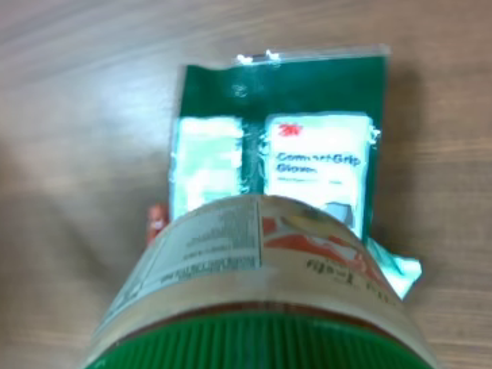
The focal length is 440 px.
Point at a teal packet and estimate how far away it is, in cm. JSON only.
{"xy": [277, 133], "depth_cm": 26.8}
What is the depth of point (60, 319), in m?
0.427
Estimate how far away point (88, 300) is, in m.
0.410
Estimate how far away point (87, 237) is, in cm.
39.9
